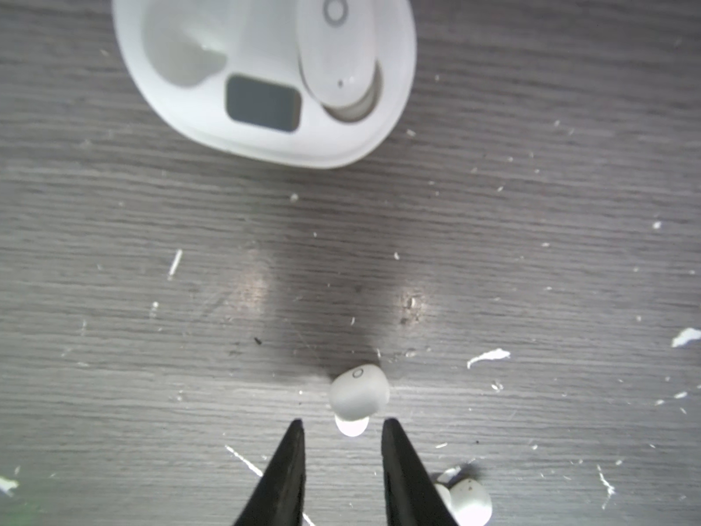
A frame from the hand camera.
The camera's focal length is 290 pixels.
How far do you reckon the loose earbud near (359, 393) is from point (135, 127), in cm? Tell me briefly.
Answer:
10.1 cm or so.
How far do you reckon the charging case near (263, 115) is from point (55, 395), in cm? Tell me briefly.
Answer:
12.6 cm or so.
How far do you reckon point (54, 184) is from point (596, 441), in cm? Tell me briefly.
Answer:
21.8 cm or so.
